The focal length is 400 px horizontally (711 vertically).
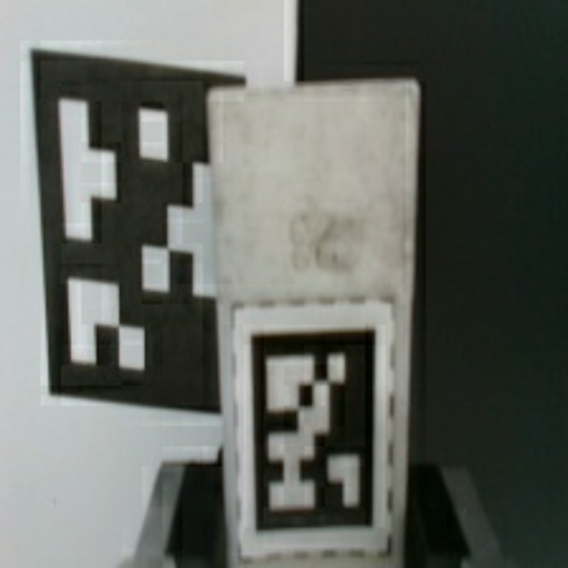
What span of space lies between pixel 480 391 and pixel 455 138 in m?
0.038

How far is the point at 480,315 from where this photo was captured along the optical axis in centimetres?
10.1

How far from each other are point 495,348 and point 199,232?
0.076m

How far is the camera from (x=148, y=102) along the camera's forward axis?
0.091 meters

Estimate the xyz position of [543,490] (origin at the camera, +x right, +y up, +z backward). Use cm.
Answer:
(6.9, -3.2, -10.9)

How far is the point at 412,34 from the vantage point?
8.9 cm

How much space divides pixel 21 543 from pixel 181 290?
2.45 inches

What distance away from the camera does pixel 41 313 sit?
99mm

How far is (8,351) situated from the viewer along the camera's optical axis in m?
0.100

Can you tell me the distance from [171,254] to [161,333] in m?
0.012

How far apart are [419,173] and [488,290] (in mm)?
25

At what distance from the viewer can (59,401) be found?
0.103 meters

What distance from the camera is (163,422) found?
0.104 meters

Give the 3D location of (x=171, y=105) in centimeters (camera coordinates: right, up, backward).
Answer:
(-2.6, 2.2, -9.1)

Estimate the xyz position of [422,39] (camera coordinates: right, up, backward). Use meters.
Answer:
(0.030, 0.030, -0.090)

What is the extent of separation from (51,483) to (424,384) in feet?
0.325

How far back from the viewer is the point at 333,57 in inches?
3.54

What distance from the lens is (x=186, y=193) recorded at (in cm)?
9.4
